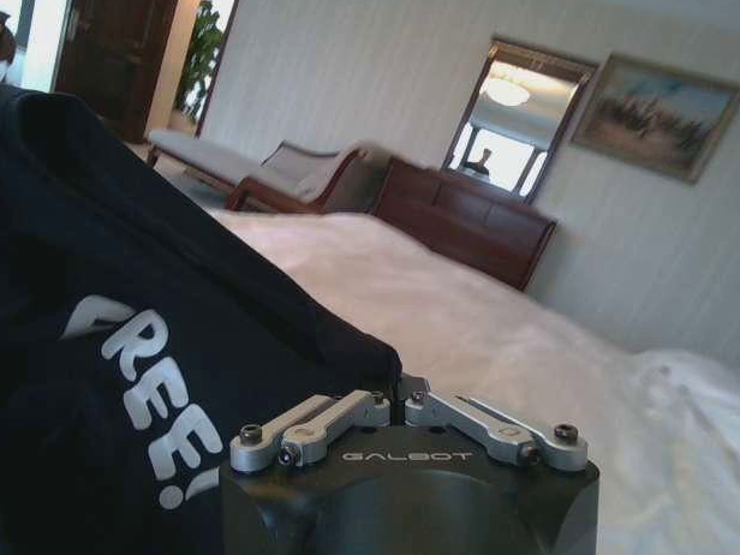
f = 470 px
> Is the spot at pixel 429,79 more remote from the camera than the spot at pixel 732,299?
Yep
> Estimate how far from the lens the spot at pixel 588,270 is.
3.18 meters
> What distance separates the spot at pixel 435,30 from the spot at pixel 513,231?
1.67 meters
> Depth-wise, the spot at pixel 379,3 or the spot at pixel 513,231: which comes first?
The spot at pixel 513,231
